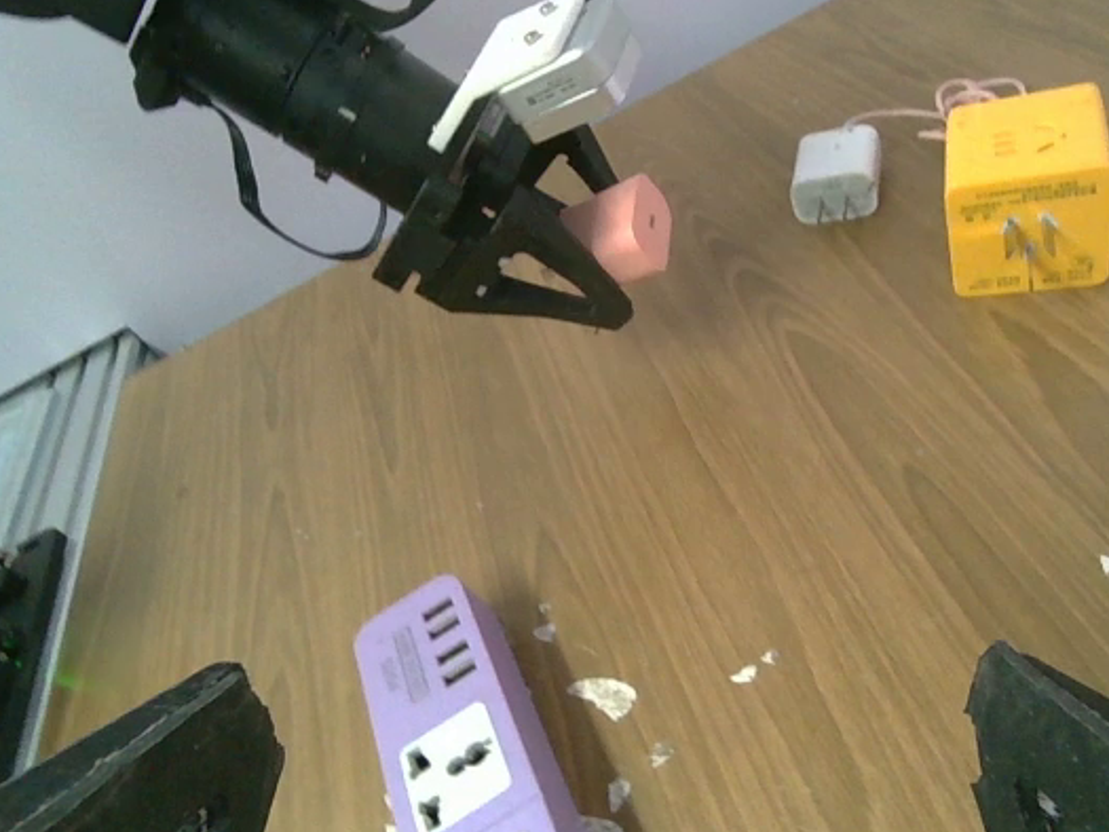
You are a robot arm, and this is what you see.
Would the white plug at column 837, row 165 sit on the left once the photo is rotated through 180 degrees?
Yes
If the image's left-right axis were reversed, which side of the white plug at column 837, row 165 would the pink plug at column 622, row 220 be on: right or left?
Right
